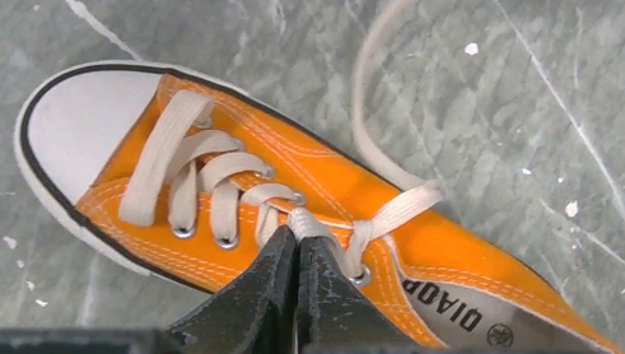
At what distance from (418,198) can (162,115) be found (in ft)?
0.32

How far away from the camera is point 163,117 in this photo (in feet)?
0.66

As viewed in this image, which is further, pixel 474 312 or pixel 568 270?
pixel 568 270

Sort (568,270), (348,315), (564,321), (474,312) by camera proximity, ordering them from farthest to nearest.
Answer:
(568,270)
(474,312)
(564,321)
(348,315)

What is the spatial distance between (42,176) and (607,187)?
0.26 m

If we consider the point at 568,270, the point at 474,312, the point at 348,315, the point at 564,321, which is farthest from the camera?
the point at 568,270

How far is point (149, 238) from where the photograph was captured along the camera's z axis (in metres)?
0.21

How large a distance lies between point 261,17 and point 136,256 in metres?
0.13

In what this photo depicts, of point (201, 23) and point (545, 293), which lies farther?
point (201, 23)

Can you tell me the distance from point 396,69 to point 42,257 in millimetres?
188

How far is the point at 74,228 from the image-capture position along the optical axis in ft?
0.72

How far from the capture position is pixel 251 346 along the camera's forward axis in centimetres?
7.3

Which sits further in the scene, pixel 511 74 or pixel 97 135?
pixel 511 74

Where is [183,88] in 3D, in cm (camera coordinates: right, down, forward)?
(-5.3, -3.7, 22.8)

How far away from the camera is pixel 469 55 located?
0.920 feet

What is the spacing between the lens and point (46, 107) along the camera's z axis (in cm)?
21.6

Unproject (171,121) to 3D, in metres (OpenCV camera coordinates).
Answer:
(-0.051, -0.020, 0.200)

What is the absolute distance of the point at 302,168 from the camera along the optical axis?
0.23 m

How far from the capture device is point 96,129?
21.3 centimetres

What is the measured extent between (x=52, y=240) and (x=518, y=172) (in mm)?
222

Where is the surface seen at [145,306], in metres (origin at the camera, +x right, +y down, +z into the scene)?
(-0.074, 0.057, 0.245)

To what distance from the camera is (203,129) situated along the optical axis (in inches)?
8.62

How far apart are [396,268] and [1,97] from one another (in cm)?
19.9
